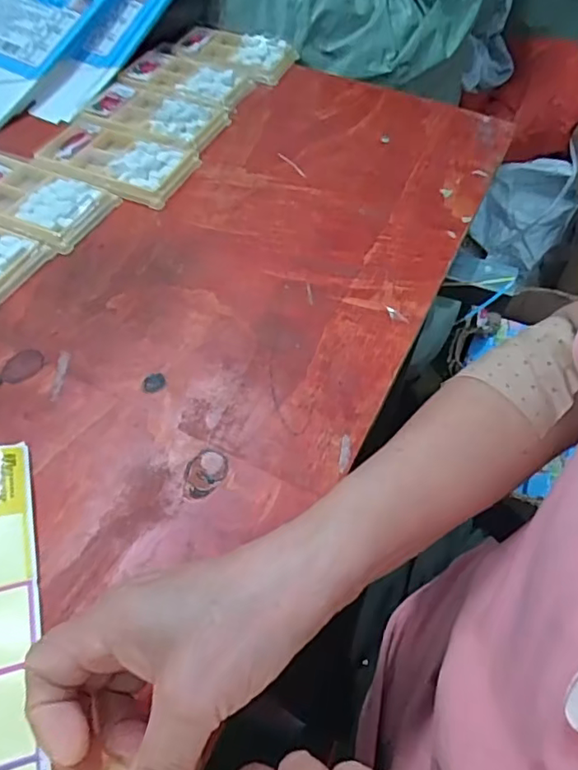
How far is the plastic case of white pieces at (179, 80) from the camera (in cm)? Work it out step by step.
Edges: (136, 60), (249, 92)
Physical span ≈ 12.6 cm
Span in the image = √((249 − 136)² + (92 − 60)²) = 117 px
Focal length ≈ 550 px
Depth = focal length × physical span ÷ span in the image = 550 × 12.6 ÷ 117 = 59.2 cm
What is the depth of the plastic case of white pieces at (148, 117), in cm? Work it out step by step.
Edges: (95, 98), (220, 133)
Physical span ≈ 12.7 cm
Span in the image = √((220 − 95)² + (133 − 98)²) = 130 px
Depth = focal length × physical span ÷ span in the image = 550 × 12.7 ÷ 130 = 53.7 cm
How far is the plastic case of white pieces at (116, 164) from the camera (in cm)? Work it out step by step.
Edges: (46, 143), (184, 182)
Physical span ≈ 12.9 cm
Span in the image = √((184 − 46)² + (182 − 143)²) = 143 px
Depth = focal length × physical span ÷ span in the image = 550 × 12.9 ÷ 143 = 49.6 cm
